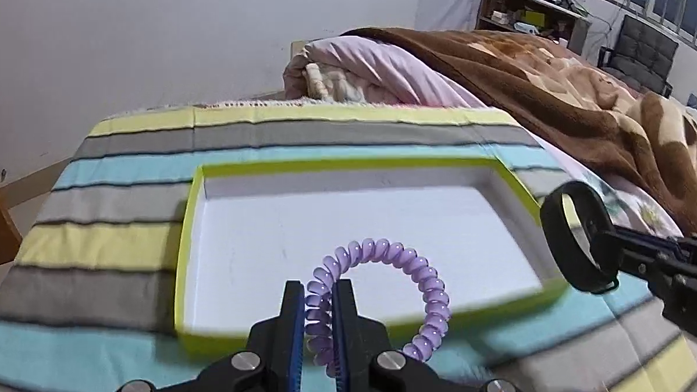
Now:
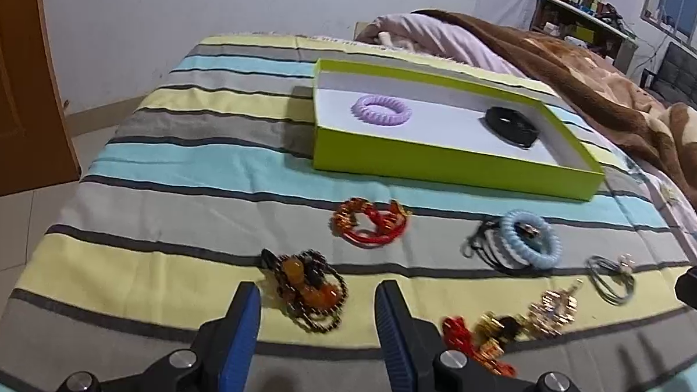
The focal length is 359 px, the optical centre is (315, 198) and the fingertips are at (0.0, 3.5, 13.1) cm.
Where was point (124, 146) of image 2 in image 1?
out of view
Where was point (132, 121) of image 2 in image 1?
[8, 285]
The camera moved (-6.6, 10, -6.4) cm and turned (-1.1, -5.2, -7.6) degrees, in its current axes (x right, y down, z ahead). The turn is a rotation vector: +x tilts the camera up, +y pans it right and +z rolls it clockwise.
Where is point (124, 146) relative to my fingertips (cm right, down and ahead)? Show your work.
Same point in image 1: out of view, so can't triangulate
Depth by eye ~ 25.3 cm
Right of the camera ~ -15.1 cm
Down from the camera ~ -4.1 cm
From the fingertips = (right, down, depth) - fingertips = (-15.1, -4.1, 25.3) - (0.0, 3.5, 13.1) = (-15.1, -7.6, 12.2) cm
Is that point where the fingertips would close? no
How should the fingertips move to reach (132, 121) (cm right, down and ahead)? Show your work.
Same point in image 1: (8, 285)
Lens distortion: too large to triangulate
Depth by eye ~ 28.0 cm
Right of the camera ~ -15.9 cm
Down from the camera ~ -6.7 cm
From the fingertips = (right, down, depth) - fingertips = (-15.9, -6.7, 28.0) - (0.0, 3.5, 13.1) = (-15.9, -10.2, 14.9) cm
Is that point where the fingertips would close? no
